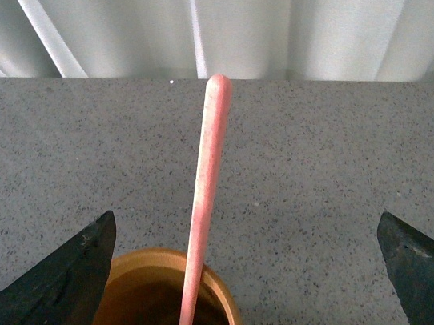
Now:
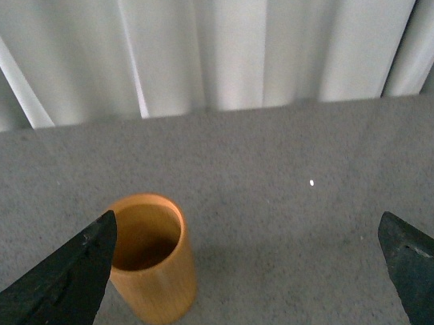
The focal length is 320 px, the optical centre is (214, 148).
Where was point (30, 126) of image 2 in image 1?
[58, 75]
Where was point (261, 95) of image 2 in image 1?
[377, 64]
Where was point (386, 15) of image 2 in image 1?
out of view
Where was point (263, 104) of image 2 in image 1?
[378, 76]
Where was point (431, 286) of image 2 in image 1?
on the gripper
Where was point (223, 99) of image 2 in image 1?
[315, 63]
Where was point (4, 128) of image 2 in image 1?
[29, 74]
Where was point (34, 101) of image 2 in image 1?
[60, 42]
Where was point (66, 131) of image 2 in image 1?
[100, 86]
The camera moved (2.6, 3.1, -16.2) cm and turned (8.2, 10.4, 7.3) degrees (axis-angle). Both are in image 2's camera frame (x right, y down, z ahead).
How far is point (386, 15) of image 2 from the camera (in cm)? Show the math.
Match in image 1: out of view, so can't triangulate
Depth: about 48.5 cm
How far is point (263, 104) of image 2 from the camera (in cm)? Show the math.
Match in image 1: (378, 76)
Lens distortion: small
With the camera's turn undone = (378, 76) rotated by (-8.2, -10.4, -7.3) degrees = (301, 111)
Shift in x = 301 - 263 = 38 px
Pixels from centre = 301 - 214 = 87 px
Depth = (focal length * move right - pixels from centre * move ahead) / shift = (320 * 2.6 - 87 * (-16.2)) / 38 = (832 - (-1409.4)) / 38 = 2241.4 / 38 = 59.0 cm
